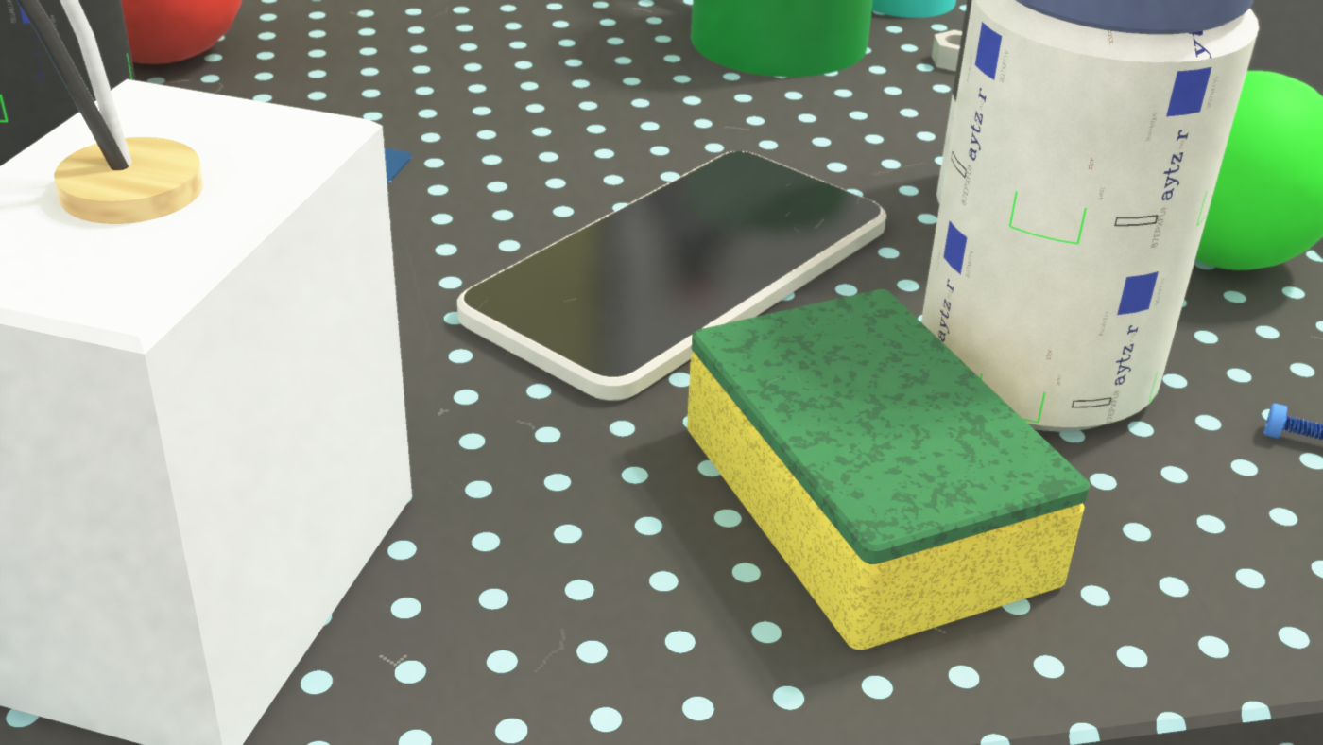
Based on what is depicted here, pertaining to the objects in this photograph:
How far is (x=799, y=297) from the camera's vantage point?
0.485 meters

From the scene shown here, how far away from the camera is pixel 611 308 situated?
46.1 cm

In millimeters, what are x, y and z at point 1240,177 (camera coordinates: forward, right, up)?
(468, 181, 61)

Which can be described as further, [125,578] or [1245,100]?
[1245,100]

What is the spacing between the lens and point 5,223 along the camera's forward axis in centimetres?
28.9

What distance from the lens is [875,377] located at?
390mm

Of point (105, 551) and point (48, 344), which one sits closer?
point (48, 344)

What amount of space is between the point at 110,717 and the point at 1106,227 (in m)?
0.265

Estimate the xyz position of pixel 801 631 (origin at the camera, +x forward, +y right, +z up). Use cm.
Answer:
(36.1, 3.4, -6.2)

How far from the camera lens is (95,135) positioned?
0.963 ft

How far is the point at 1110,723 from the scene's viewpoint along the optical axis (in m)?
0.340

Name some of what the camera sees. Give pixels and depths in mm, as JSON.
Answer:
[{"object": "phone", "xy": [668, 272], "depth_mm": 479}]

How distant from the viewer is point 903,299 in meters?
0.486

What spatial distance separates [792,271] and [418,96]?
0.649 feet

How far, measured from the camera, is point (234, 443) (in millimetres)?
295

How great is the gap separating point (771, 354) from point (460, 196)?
17.9cm

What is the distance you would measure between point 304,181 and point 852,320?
0.544 feet

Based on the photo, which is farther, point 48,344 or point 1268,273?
point 1268,273
